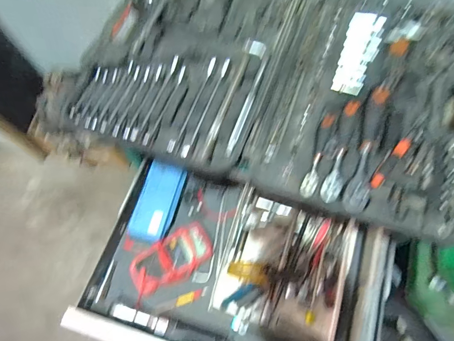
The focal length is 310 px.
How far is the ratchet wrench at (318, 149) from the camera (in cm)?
53.2
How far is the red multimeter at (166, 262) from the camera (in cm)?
67.8
